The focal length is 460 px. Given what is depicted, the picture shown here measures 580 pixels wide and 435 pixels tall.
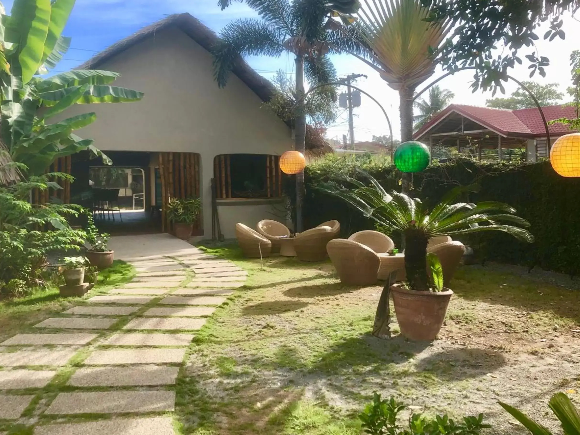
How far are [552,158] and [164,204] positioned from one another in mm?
8670

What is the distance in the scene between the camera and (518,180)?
8160 mm

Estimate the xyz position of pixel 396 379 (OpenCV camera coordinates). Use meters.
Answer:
(0.79, 1.21, 3.54)

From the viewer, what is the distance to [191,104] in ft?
38.2

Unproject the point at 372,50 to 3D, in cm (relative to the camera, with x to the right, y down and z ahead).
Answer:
(145, -296, 807)

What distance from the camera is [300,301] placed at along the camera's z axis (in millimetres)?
5910

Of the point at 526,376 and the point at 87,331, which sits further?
the point at 87,331

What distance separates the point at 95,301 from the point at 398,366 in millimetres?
3817

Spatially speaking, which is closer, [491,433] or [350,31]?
[491,433]

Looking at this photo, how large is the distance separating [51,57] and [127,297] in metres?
4.95

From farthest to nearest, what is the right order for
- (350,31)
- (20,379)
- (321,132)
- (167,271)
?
(321,132) > (350,31) > (167,271) > (20,379)

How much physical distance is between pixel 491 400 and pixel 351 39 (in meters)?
9.21

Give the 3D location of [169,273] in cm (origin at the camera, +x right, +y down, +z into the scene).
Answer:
(-201, 93, 765)

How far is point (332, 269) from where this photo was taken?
8179 mm

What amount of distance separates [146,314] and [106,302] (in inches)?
31.0

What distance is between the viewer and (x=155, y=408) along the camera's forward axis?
2.95 metres

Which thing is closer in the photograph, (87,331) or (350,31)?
(87,331)

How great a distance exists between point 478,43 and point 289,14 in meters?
8.40

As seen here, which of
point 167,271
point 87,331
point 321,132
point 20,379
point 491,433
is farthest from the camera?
point 321,132

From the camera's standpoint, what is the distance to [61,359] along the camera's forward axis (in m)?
3.81

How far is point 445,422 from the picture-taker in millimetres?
1912

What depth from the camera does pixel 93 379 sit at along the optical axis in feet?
11.2

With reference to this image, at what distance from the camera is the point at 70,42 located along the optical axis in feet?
26.8
